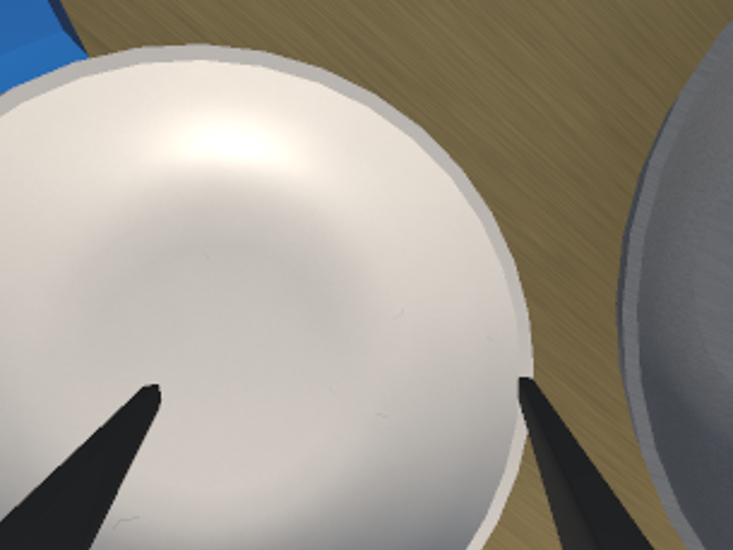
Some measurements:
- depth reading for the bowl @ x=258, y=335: 15.4 cm
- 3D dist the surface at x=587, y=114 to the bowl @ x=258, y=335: 9.9 cm
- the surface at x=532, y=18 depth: 16.3 cm
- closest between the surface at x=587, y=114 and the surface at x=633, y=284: the surface at x=633, y=284
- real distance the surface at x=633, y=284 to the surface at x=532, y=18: 7.8 cm
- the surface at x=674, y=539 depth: 18.1 cm
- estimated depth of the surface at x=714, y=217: 17.2 cm
